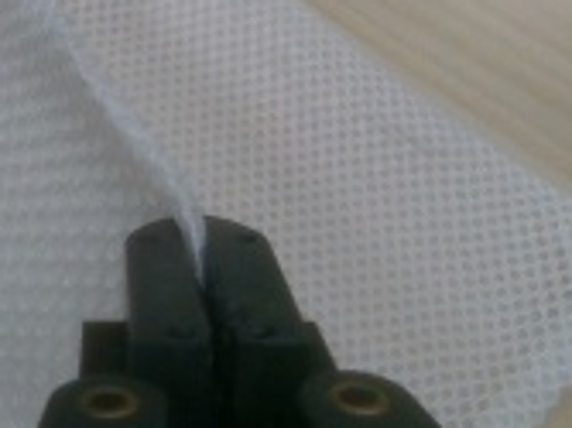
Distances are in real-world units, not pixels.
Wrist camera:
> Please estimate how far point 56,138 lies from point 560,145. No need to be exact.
Approx. 139 millimetres.
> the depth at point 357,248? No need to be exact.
Approx. 199 millimetres.
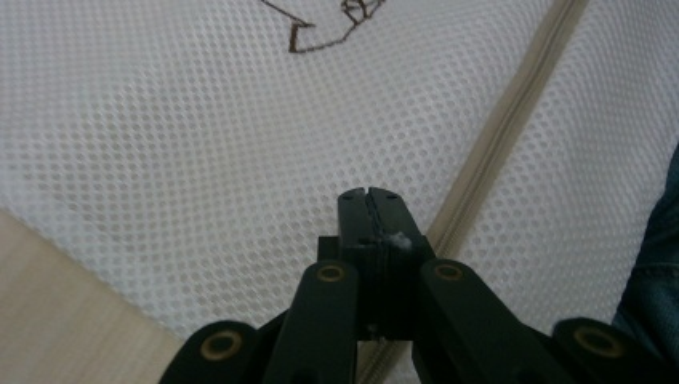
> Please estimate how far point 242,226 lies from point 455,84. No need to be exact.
Approx. 103 millimetres.
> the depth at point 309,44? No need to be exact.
Approx. 164 millimetres.
